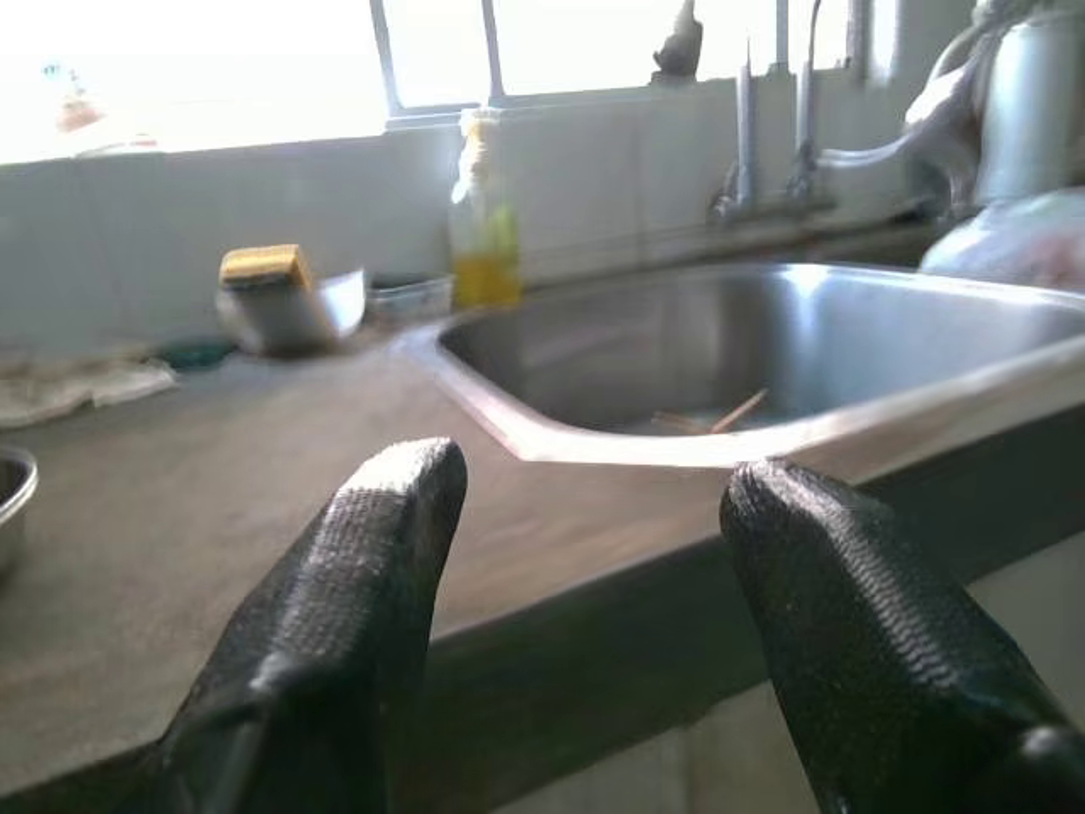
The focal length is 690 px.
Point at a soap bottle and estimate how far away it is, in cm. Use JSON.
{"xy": [484, 236], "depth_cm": 70.4}
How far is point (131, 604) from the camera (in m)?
0.246
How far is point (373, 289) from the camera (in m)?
0.722
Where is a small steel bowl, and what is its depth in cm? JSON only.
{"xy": [17, 462], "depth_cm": 31.0}
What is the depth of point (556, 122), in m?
0.780
